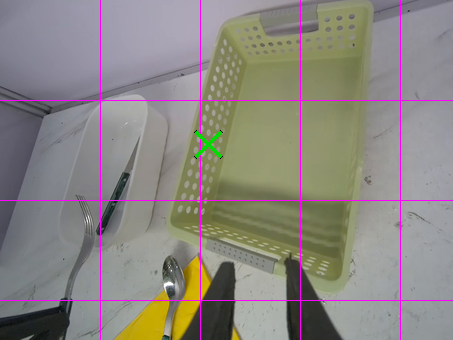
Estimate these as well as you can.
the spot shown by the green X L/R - left
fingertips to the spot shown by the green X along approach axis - 23.3 cm
